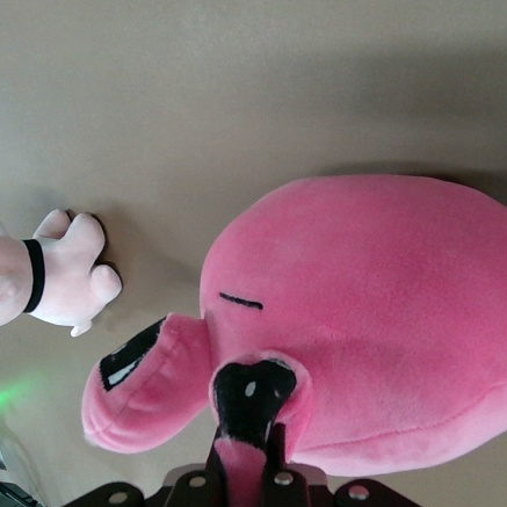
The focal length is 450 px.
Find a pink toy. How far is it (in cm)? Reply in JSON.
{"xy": [388, 316], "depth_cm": 18.0}
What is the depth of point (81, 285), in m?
0.454
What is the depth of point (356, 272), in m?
0.190
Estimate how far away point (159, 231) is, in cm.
42.1
